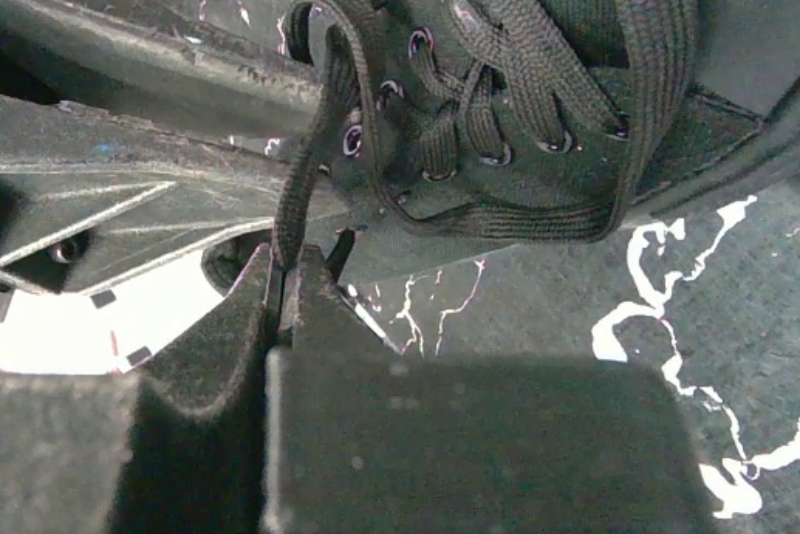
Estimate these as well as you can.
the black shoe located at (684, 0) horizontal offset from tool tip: Right by 6.2 centimeters
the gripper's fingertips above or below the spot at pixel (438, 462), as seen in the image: Above
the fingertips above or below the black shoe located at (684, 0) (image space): Below
